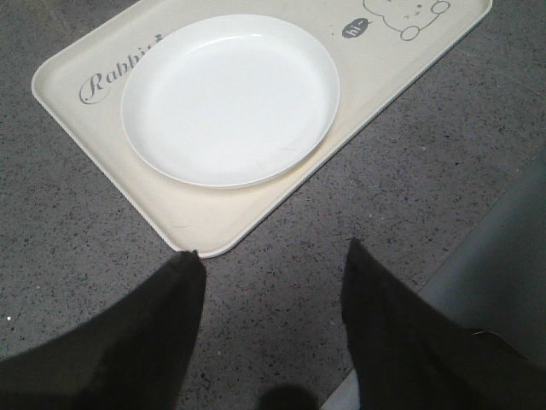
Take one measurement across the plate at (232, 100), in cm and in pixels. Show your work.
Actual span ≈ 18.2 cm
Edge pixels: (122, 101), (338, 101)
Apparent span = 338 - 122 = 216 px
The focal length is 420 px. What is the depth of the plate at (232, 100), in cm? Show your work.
Depth = focal length * actual span / apparent span = 420 * 18.2 / 216 = 35.4 cm
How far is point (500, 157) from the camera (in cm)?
32.2
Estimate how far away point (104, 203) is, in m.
0.334
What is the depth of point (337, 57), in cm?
38.6
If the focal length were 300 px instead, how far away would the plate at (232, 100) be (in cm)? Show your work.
Depth = focal length * actual span / apparent span = 300 * 18.2 / 216 = 25.3 cm
